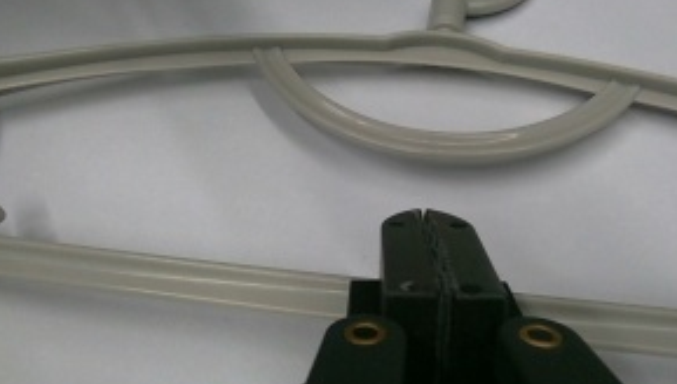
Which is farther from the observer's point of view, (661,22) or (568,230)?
(661,22)

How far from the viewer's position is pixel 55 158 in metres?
0.172

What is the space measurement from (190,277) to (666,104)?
15.0 centimetres

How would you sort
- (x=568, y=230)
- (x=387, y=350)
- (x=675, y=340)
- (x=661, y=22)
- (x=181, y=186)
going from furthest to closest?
(x=661, y=22) → (x=181, y=186) → (x=568, y=230) → (x=675, y=340) → (x=387, y=350)

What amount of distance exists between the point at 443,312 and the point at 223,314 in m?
0.080

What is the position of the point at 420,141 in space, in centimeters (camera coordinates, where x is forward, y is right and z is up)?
(15.1, 2.5, 1.5)

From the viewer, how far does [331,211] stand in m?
0.150

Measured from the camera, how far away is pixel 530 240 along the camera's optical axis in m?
0.139

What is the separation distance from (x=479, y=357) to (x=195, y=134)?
5.08 inches

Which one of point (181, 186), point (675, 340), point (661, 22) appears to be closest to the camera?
point (675, 340)

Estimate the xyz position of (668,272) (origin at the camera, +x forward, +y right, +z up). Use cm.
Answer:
(12.9, 8.8, -2.2)

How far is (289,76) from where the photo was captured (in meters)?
0.169

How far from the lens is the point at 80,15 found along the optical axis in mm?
214

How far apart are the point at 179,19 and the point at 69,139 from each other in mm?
65

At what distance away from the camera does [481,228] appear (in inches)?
5.61

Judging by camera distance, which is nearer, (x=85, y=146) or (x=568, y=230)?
(x=568, y=230)

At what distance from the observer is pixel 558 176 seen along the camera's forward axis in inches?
5.89

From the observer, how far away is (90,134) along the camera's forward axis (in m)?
0.177

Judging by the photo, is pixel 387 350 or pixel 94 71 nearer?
pixel 387 350

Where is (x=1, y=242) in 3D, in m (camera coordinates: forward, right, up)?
(0.115, -0.073, -0.011)

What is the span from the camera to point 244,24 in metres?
0.202

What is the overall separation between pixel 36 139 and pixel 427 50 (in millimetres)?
135

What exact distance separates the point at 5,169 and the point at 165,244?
66 mm
